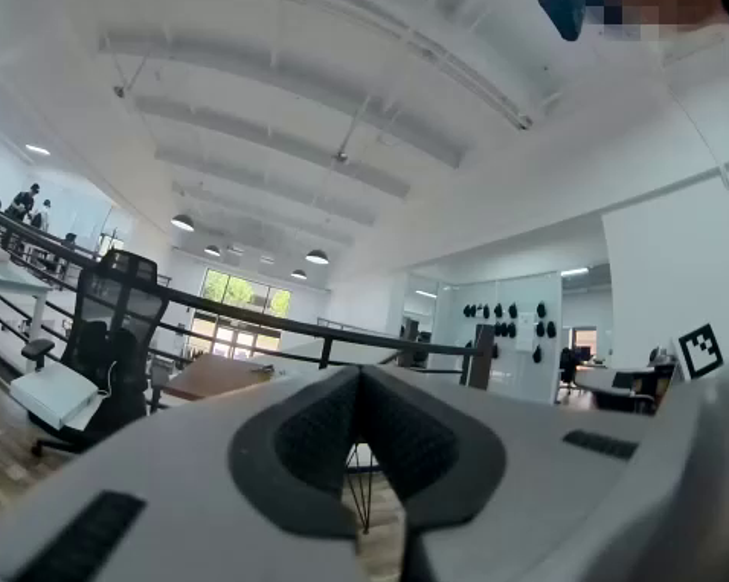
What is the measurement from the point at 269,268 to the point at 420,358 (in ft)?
16.398

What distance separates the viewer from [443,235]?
313.1 centimetres

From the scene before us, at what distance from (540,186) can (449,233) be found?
1.362m

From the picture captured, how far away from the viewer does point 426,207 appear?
143.13 inches

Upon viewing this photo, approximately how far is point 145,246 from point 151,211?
106.1cm

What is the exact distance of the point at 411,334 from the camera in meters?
3.539

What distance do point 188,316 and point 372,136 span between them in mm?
7805

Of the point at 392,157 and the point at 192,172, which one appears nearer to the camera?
the point at 392,157

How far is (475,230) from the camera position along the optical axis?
2.583 m

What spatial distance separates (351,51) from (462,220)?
8.036ft

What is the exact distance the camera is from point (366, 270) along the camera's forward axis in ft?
17.659

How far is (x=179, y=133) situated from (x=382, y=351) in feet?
18.202

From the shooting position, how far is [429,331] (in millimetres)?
5329

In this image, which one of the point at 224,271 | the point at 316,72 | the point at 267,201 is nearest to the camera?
the point at 316,72

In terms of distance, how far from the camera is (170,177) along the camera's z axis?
4457mm

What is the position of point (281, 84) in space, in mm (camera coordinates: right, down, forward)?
(-1003, -2450, 1969)

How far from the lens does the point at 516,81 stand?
1.398 metres

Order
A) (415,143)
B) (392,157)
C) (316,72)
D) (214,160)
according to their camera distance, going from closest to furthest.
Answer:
(316,72)
(415,143)
(392,157)
(214,160)

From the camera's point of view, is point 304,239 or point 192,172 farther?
point 304,239

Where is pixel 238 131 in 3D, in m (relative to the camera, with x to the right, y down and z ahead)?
(-2.178, -2.674, 3.012)

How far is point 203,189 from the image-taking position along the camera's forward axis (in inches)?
190.46

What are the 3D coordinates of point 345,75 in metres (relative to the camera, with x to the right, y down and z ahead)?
(-0.208, -2.504, 1.958)
